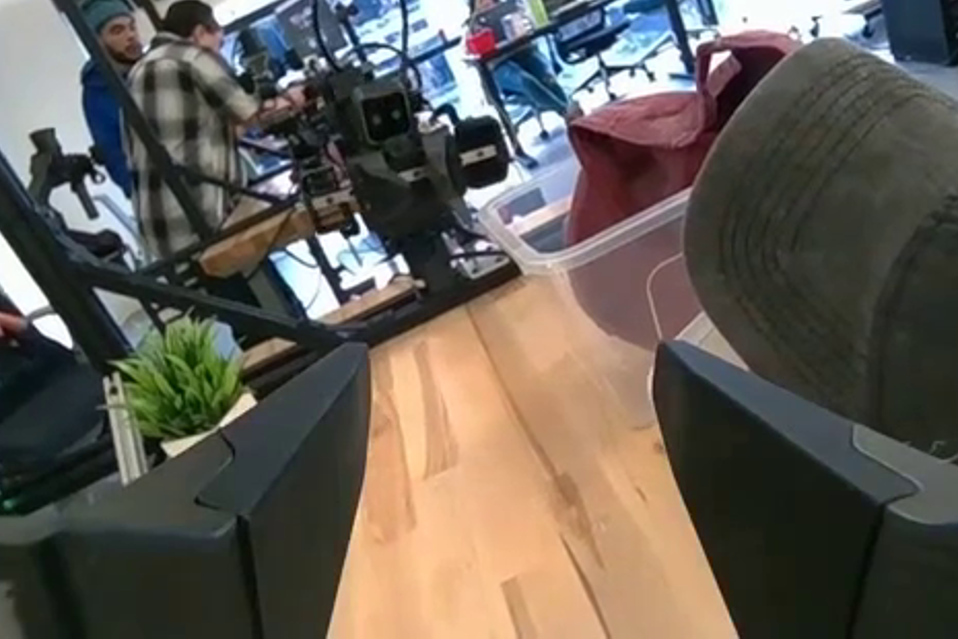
Distance from the fingertips to the grey cap at x=907, y=240: 17 cm.
